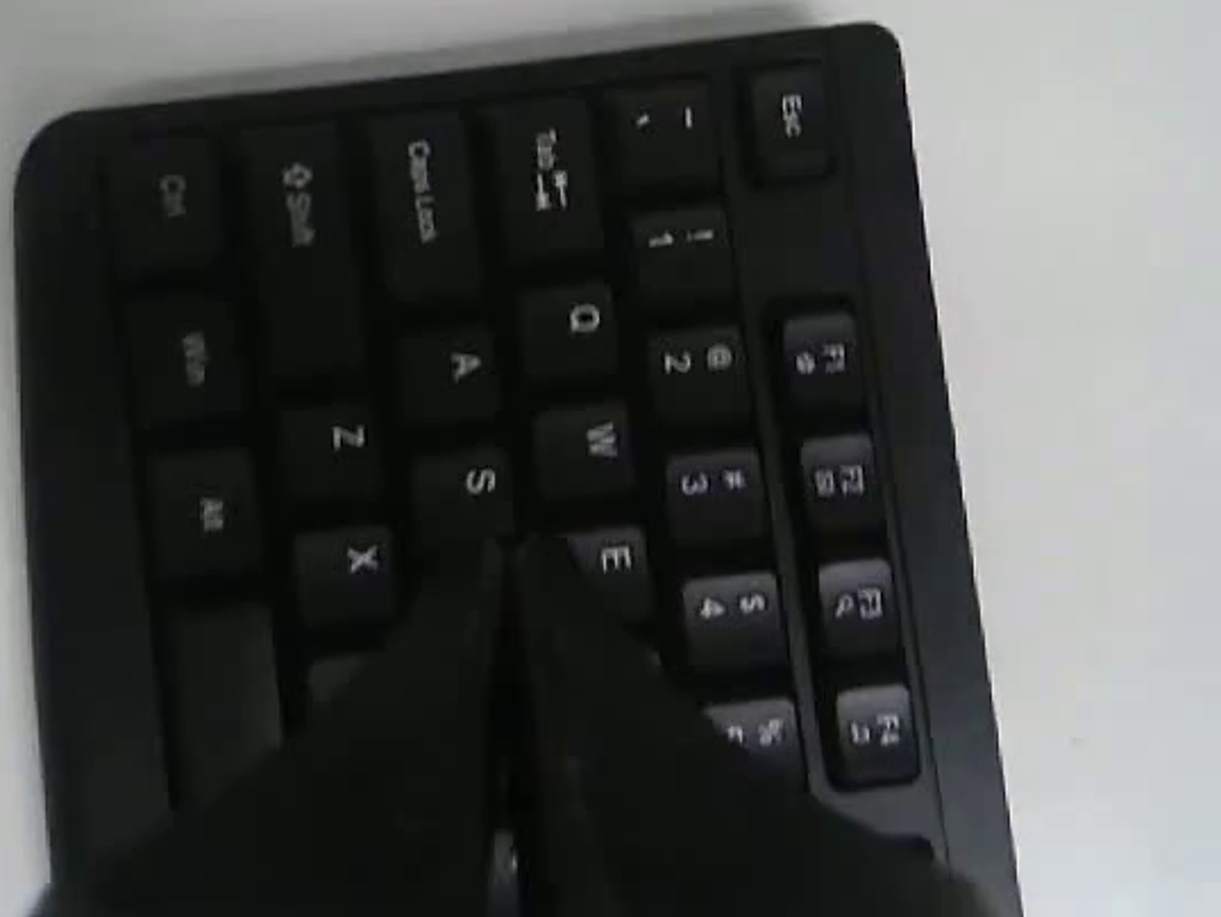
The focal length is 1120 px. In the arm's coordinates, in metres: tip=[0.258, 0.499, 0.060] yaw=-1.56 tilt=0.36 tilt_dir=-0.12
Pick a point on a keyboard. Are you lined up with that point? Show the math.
Keyboard: pixel (602, 303)
Where the gripper would land: (474, 570)
Offset right in the picture ≈ 0.017 m
Offset up in the picture ≈ 0.044 m
Picture right, in the arm's axes = (cos(yaw), sin(yaw)) = (cos(-1.56), sin(-1.56)) = (0.011, -1.000)
Picture up, in the arm's axes = (-sin(yaw), cos(yaw)) = (1.000, 0.011)
Move = offset right × picture right + offset up × picture up = 0.017 × (0.011, -1.000) + 0.044 × (1.000, 0.011) = (0.044, -0.017) m
Target = tip + move = (0.258, 0.499) + (0.044, -0.017) = (0.302, 0.482) m
Distance to move = √(0.044² + (-0.017)²) = 0.047 m
Lined up (within 0.02 m)? 0.047 ≥ 0.02, so no
